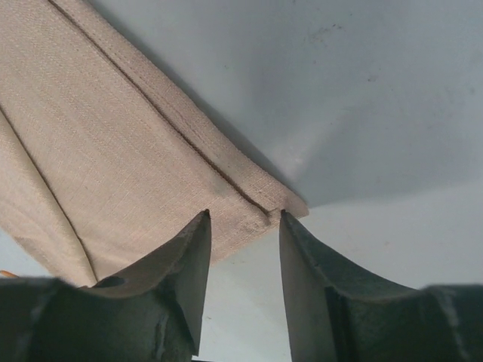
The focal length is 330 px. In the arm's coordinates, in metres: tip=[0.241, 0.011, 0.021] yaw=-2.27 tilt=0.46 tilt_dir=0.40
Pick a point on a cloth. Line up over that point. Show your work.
Cloth: pixel (72, 143)
Going straight down, the gripper lands at: (253, 203)
Error right in the picture ≈ -0.108 m
Error up in the picture ≈ 0.009 m
Picture right, in the arm's axes = (cos(yaw), sin(yaw)) = (cos(-2.27), sin(-2.27)) = (-0.644, -0.765)
Picture up, in the arm's axes = (-sin(yaw), cos(yaw)) = (0.765, -0.644)
Move = error right * picture right + error up * picture up = -0.108 * (-0.644, -0.765) + 0.009 * (0.765, -0.644) = (0.076, 0.077) m
Target = tip + move = (0.241, 0.011) + (0.076, 0.077) = (0.317, 0.088) m
Length of the move = sqrt(0.076^2 + 0.077^2) = 0.108 m
Lined up already (within 0.02 m)? 0.108 >= 0.02, so no
